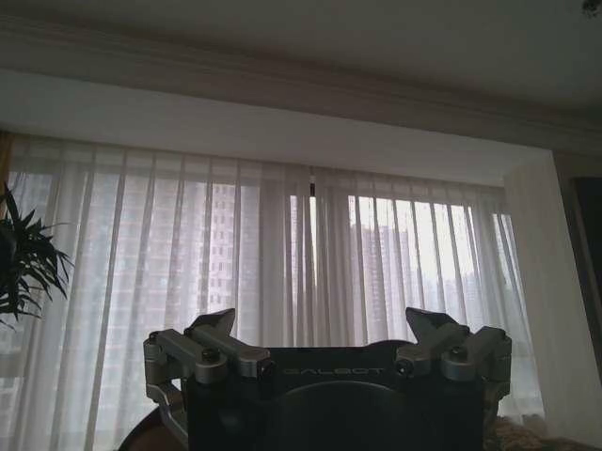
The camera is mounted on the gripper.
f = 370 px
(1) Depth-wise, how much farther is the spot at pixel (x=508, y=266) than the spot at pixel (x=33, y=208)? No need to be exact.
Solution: Roughly 0.9 meters.
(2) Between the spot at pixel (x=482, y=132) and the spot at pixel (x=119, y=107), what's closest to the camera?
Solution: The spot at pixel (x=119, y=107).
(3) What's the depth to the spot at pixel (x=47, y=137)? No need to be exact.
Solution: Roughly 2.3 meters.
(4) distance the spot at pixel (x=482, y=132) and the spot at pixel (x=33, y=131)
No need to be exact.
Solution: Roughly 2.7 meters.
